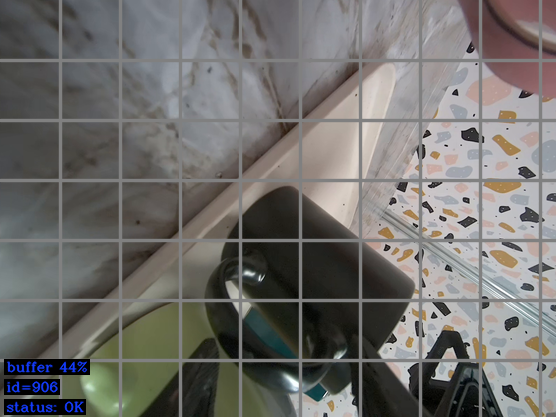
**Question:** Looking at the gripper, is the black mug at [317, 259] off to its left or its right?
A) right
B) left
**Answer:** A

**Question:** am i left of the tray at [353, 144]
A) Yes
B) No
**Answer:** A

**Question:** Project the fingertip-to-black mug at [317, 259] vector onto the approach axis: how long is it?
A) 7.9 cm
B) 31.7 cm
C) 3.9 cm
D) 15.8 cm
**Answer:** C

